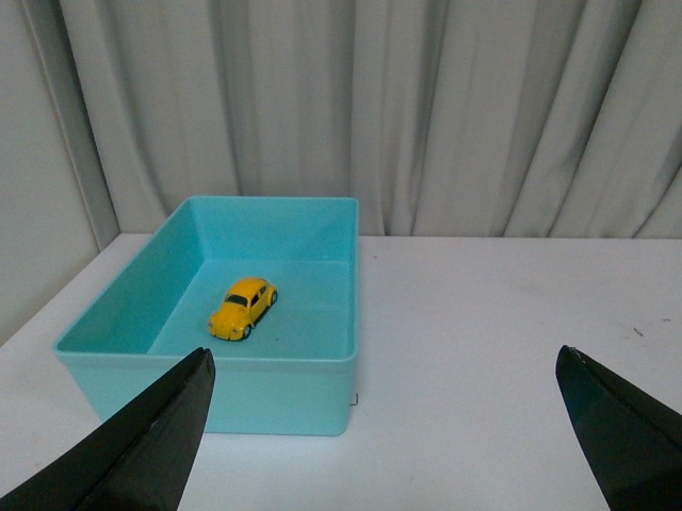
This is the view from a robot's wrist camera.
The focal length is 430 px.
whats the distance gripper tips -> the toy at <252, 295>
Tell me briefly.

Roughly 15.5 inches.

